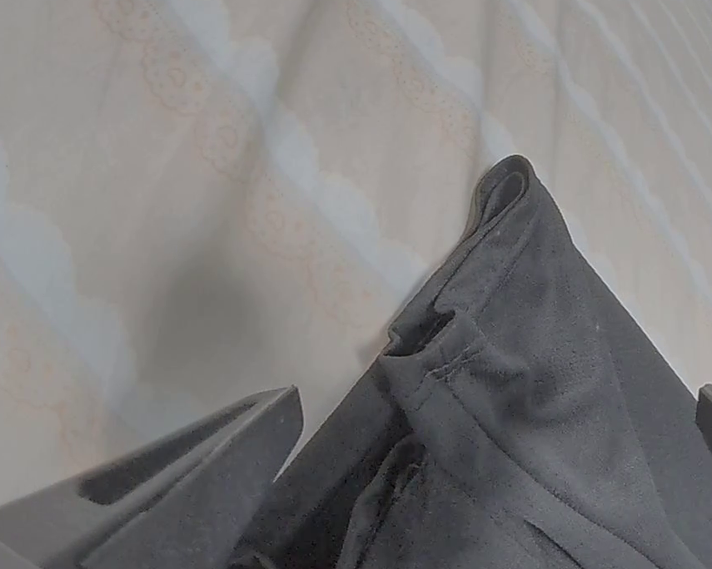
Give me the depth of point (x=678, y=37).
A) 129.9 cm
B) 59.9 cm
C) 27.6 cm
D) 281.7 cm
C

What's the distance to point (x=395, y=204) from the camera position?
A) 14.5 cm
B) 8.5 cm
A

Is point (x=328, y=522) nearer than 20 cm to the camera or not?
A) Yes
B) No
A

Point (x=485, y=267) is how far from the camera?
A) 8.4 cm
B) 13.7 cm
B

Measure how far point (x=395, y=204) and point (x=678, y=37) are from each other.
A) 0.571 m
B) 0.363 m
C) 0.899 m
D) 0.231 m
B

